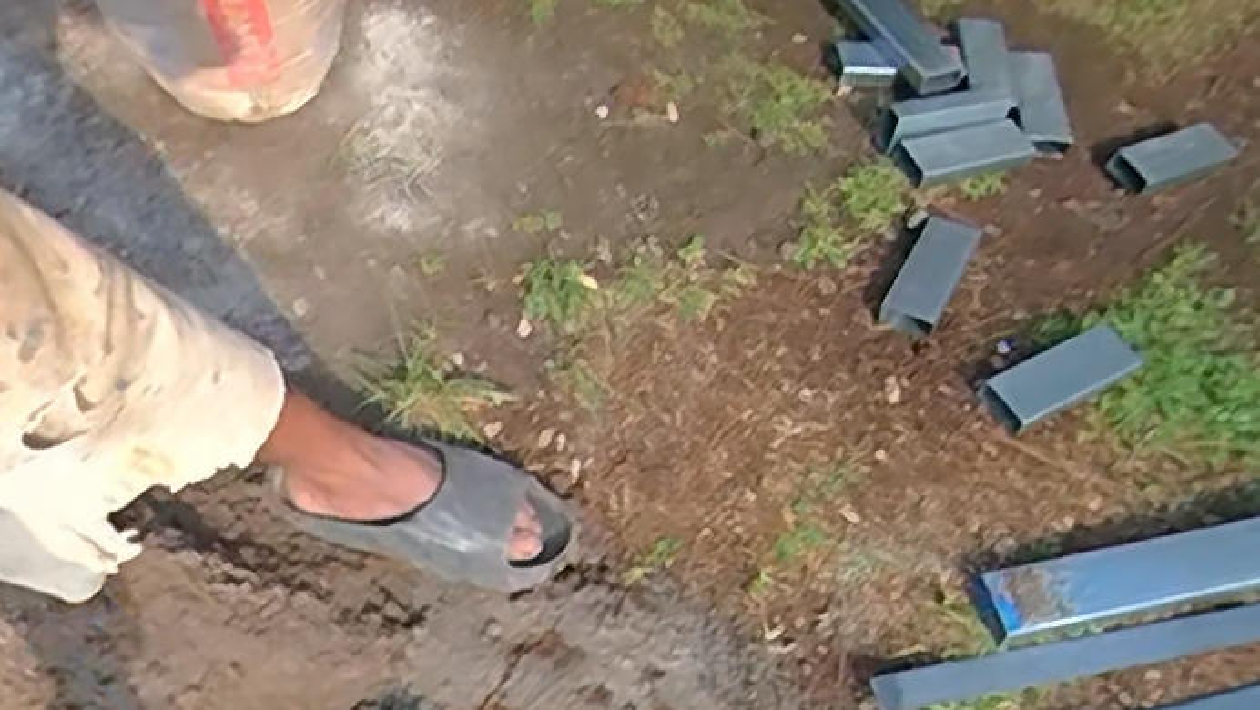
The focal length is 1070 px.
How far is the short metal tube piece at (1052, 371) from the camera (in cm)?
106.0
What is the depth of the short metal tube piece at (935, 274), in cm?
116.3
